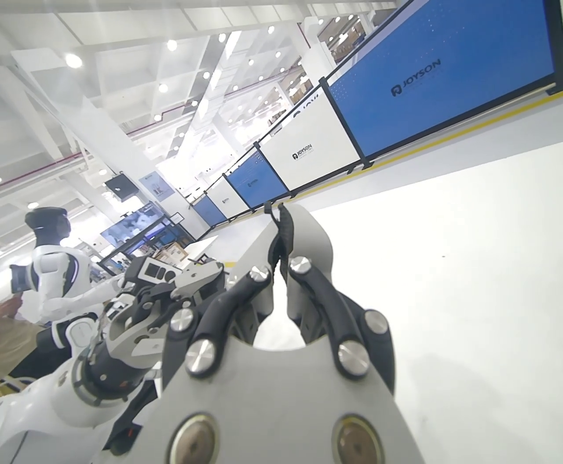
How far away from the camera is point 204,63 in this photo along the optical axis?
6.52 m

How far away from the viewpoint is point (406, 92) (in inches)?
72.75

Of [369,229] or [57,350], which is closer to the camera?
[369,229]

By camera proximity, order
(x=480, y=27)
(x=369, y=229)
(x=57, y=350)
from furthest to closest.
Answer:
(x=480, y=27), (x=57, y=350), (x=369, y=229)

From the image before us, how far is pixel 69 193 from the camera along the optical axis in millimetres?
5271

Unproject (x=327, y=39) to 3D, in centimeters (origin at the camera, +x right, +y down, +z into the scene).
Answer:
(155.0, -667.2, 722.8)

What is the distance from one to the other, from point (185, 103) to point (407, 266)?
867.8cm

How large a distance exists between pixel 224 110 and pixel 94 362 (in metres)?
7.87

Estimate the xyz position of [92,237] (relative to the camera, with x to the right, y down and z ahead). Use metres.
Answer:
(-4.914, 0.391, 4.955)

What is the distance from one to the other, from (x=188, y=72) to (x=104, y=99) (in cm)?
258.3

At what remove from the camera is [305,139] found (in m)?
2.67

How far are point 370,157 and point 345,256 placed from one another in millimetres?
2379

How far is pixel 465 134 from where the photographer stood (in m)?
1.66

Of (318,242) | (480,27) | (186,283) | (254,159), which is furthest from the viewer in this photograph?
(254,159)

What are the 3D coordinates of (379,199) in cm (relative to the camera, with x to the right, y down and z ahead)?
(22.5, -5.3, 46.8)

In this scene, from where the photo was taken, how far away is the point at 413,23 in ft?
5.14

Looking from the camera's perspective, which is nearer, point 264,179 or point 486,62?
point 486,62

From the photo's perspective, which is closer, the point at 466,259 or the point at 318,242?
the point at 318,242

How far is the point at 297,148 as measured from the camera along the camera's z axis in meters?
2.81

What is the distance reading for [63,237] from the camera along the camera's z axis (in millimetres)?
1333

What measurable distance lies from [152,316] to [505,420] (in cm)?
29.1

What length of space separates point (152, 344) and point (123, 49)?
797.0 centimetres

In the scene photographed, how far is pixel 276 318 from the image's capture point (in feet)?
1.18
